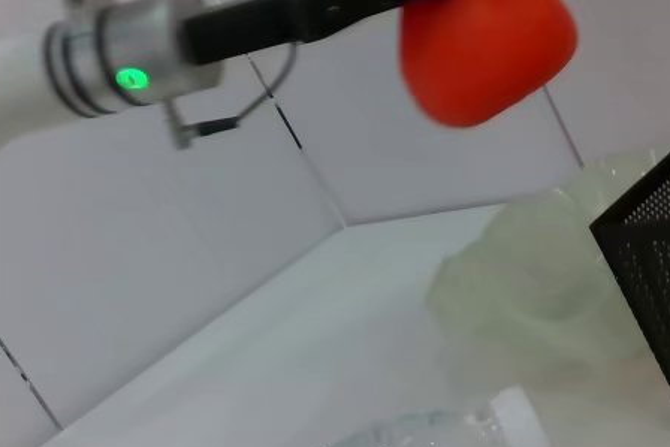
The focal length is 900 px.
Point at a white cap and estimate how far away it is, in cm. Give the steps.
Location: (527, 440)
Opposite edges: (505, 432), (537, 417)
Size in the image = √((537 - 505)² + (432 - 417)²) = 35 px
Physical size ≈ 1.6 cm
Depth = focal length × physical size / size in the image = 900 × 1.6 / 35 = 41.1 cm
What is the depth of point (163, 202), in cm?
102.7
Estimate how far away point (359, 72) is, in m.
0.933
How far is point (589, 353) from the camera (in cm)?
51.1
